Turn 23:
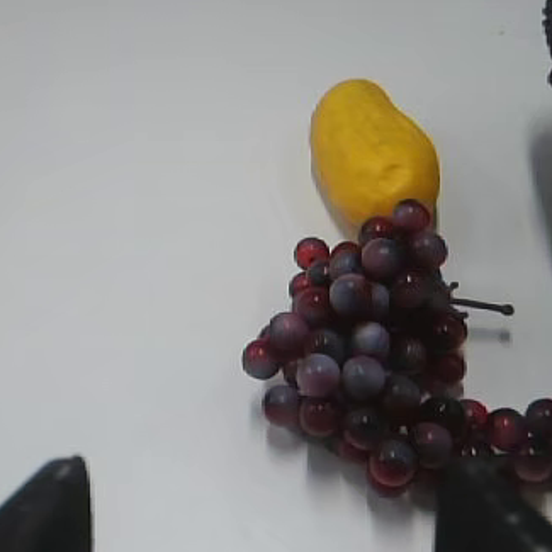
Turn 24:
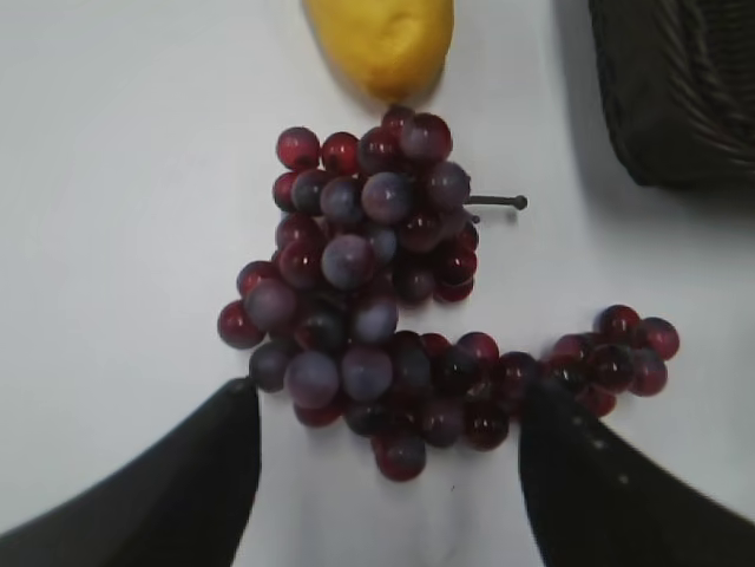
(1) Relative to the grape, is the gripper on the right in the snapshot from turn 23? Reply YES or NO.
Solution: NO
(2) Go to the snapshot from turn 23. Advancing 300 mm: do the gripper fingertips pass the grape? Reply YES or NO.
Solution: YES
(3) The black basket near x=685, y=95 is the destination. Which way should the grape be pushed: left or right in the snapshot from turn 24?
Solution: right
